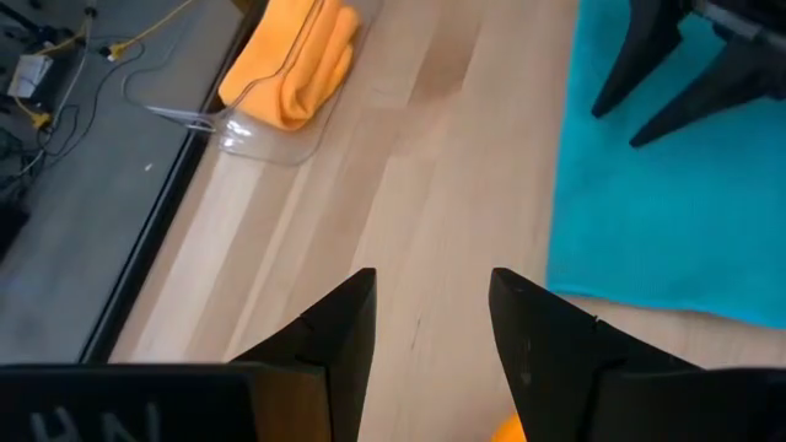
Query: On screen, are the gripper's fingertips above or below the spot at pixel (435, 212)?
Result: Below.
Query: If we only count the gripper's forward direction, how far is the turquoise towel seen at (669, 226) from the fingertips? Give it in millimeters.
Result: 146 millimeters.
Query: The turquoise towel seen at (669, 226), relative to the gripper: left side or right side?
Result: Right.
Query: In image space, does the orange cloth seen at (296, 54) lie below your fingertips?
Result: No.
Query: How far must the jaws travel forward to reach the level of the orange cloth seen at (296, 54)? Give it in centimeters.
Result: 33.5 centimeters.
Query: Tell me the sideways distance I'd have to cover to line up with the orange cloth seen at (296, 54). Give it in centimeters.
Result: 11.2 centimeters left.
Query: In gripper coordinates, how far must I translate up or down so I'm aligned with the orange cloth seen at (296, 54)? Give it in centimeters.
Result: 8.1 centimeters up.
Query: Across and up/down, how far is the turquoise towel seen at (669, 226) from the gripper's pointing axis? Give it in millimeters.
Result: 168 millimeters right and 34 millimeters down.
